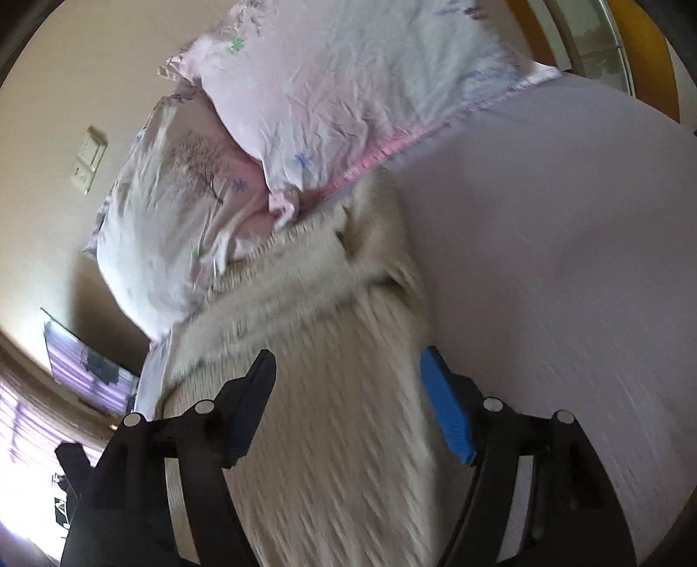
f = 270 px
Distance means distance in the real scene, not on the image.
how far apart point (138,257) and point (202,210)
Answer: 17.7 centimetres
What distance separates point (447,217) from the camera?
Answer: 20.5 centimetres
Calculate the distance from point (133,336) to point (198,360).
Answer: 77.6 centimetres
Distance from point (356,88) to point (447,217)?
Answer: 18.9 centimetres
